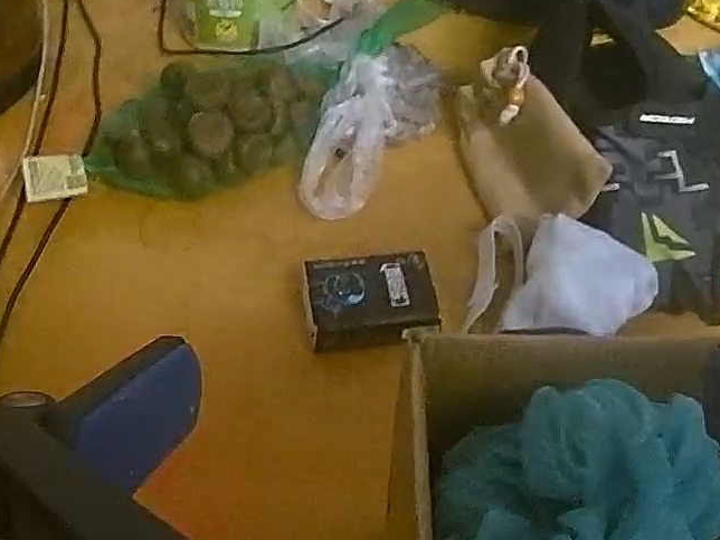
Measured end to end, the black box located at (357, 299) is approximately 7.1 centimeters.
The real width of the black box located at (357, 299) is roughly 5.0 centimeters.
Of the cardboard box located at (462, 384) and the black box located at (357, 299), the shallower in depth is the cardboard box.
